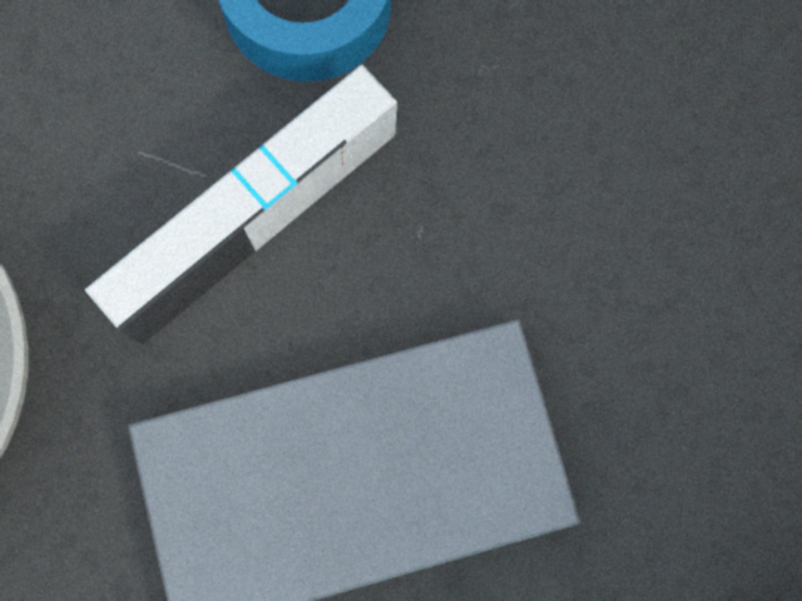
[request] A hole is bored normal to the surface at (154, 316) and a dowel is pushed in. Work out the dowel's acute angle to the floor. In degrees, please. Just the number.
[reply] 0
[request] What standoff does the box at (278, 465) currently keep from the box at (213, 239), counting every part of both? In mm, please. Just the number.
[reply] 22
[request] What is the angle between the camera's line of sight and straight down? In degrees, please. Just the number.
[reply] 11
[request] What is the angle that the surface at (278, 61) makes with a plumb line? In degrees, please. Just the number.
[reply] 0
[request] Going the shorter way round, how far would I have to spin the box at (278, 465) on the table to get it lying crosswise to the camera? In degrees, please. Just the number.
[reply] 15
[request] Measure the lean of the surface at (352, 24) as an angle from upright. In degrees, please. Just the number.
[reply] 90
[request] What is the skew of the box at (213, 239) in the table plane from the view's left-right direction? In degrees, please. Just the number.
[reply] 42
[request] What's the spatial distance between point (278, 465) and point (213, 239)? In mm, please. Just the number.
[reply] 62
